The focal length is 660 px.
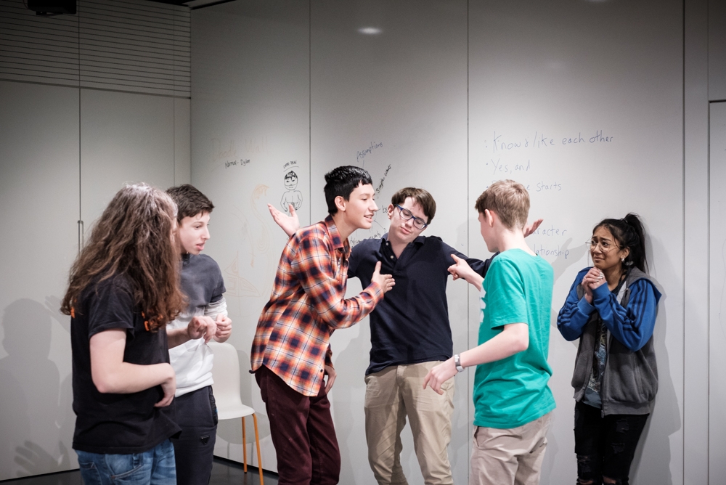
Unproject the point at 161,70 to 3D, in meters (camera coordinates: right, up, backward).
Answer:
(-1.53, 1.30, -5.04)

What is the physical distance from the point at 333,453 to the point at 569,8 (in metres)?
2.41

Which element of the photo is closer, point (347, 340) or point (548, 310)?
point (548, 310)

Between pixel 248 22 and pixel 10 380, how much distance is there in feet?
9.69

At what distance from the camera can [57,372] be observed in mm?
4586

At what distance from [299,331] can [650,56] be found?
2.08m

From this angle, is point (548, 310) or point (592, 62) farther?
point (592, 62)

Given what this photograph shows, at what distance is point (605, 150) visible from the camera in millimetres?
3217

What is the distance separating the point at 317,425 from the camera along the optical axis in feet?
8.60

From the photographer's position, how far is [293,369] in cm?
247

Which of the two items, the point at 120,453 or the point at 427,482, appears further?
the point at 427,482

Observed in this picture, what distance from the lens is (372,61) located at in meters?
4.05

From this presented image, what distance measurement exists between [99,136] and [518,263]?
367 cm

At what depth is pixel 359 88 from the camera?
13.5 ft

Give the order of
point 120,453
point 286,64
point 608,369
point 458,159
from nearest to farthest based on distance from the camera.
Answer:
1. point 120,453
2. point 608,369
3. point 458,159
4. point 286,64

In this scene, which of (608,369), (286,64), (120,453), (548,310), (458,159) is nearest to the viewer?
(120,453)

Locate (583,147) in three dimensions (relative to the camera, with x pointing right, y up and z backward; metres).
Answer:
(1.09, 0.47, -3.28)

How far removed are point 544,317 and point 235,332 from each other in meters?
3.00

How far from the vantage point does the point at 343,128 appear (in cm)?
420

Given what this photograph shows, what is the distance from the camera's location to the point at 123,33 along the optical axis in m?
4.90

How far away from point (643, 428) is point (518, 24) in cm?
210

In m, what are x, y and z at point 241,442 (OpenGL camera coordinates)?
(-0.87, -1.43, -4.75)

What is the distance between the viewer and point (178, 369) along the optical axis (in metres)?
2.57
